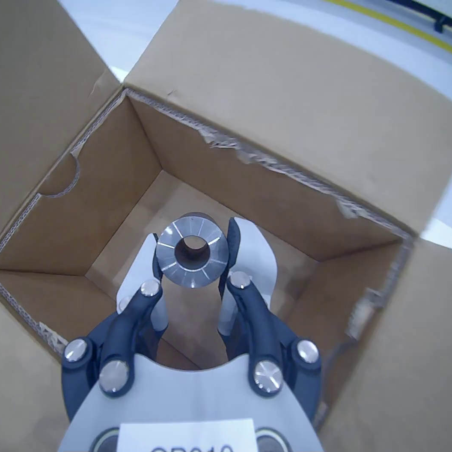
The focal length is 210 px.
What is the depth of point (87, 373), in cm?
6.5
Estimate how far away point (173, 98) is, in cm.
19.3
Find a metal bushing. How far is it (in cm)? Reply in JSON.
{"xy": [179, 261], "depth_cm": 10.6}
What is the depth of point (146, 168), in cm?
31.6
